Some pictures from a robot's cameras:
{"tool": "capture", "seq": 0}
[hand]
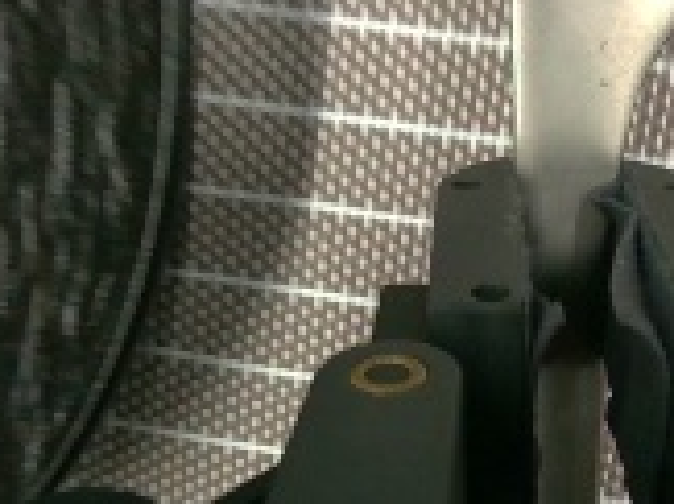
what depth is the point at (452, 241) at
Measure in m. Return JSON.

{"result_m": 0.090}

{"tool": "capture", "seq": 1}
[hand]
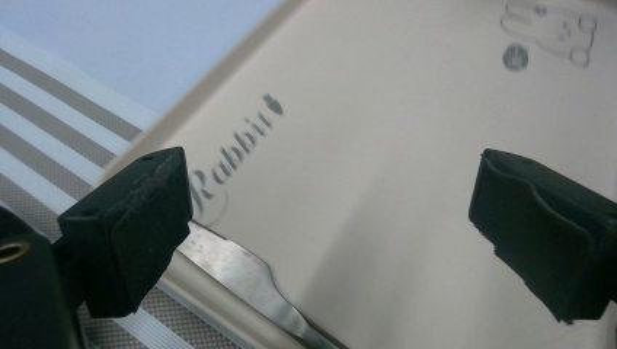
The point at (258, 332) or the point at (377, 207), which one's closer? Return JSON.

{"result": "point at (258, 332)"}

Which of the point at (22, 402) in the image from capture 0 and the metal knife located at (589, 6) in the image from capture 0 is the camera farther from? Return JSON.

{"result": "point at (22, 402) in the image from capture 0"}

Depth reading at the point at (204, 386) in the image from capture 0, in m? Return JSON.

{"result_m": 0.142}

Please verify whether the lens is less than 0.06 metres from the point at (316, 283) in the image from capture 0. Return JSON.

{"result": false}

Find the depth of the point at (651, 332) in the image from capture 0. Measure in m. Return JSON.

{"result_m": 0.081}

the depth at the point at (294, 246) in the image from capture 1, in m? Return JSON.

{"result_m": 0.166}

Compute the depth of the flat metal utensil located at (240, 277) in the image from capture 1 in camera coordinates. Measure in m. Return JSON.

{"result_m": 0.158}

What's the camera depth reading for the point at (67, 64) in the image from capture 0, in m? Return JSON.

{"result_m": 0.117}

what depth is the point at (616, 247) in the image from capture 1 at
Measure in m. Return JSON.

{"result_m": 0.058}

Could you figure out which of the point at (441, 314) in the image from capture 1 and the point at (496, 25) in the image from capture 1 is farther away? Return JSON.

{"result": "point at (496, 25) in the image from capture 1"}

